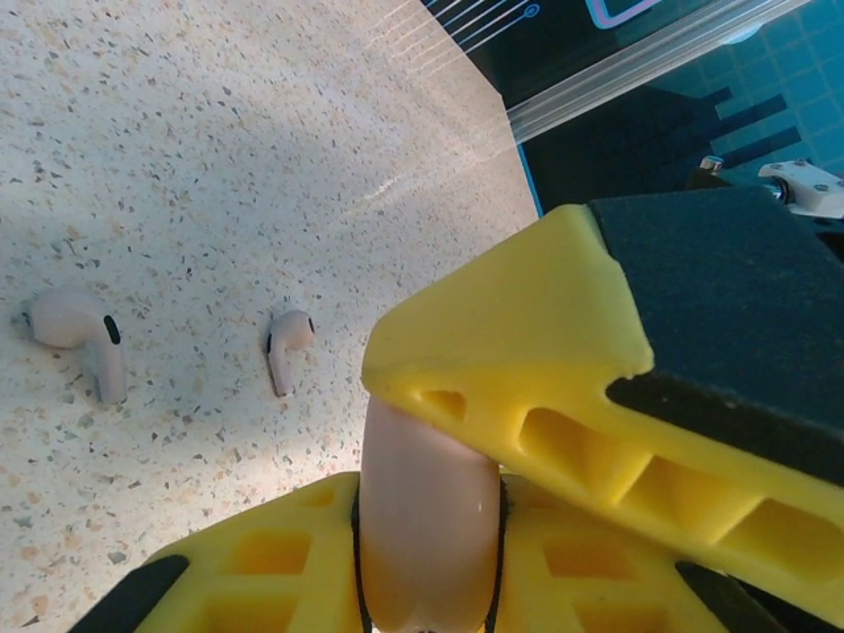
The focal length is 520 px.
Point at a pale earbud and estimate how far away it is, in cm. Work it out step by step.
Location: (69, 317)
Opposite edges: (41, 294), (124, 371)
Apparent size = sqrt((124 - 41)**2 + (371 - 294)**2) = 113 px
True size ~ 2.7 cm
Distance from the camera = focal length * true size / apparent size = 520 * 2.7 / 113 = 12.4 cm
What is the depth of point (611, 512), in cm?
6.1
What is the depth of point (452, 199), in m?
0.414
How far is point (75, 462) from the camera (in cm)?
12.6
